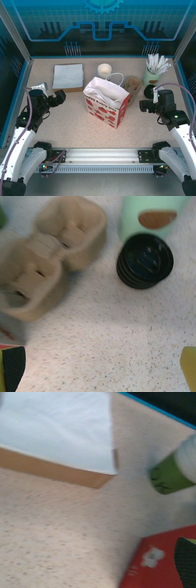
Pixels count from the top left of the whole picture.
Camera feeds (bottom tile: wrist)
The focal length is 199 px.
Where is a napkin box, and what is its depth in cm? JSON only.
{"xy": [51, 420], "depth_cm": 32.7}
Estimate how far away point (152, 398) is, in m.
0.603
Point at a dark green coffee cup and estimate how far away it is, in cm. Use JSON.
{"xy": [171, 476], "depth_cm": 37.4}
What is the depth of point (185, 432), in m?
0.610
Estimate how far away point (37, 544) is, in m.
0.288
